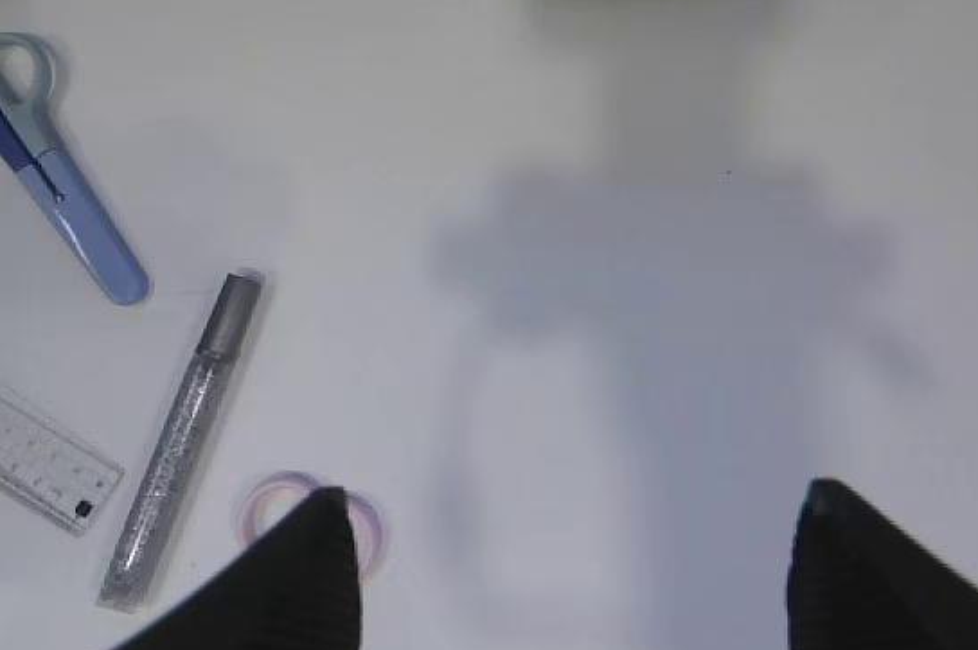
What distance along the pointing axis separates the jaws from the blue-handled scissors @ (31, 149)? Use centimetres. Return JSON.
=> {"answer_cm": 25.0}
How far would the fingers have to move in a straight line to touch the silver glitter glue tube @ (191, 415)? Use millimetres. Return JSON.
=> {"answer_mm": 253}
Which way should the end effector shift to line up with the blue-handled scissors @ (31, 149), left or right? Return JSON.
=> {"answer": "left"}
